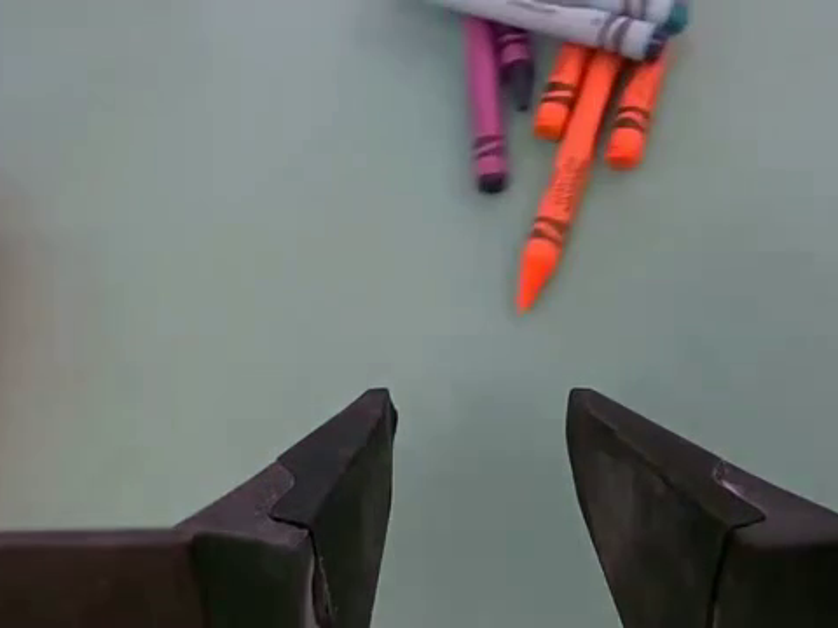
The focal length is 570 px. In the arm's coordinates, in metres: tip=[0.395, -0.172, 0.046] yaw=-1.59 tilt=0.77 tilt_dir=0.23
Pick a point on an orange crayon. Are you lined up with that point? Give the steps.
Orange crayon: at (564, 194)
Going straight down, the gripper lands at: (500, 448)
Error right in the image ≈ 0.021 m
Error up in the image ≈ 0.059 m
Image right, in the arm's axes = (cos(yaw), sin(yaw)) = (cos(-1.59), sin(-1.59)) = (-0.019, -1.000)
Image up, in the arm's axes = (-sin(yaw), cos(yaw)) = (1.000, -0.019)
Move = error right × image right + error up × image up = 0.021 × (-0.019, -1.000) + 0.059 × (1.000, -0.019) = (0.059, -0.022) m
Goal = tip + move = (0.395, -0.172) + (0.059, -0.022) = (0.454, -0.194) m
Distance to move = √(0.059² + (-0.022)²) = 0.063 m
Lined up (within 0.02 m)? 0.063 ≥ 0.02, so no
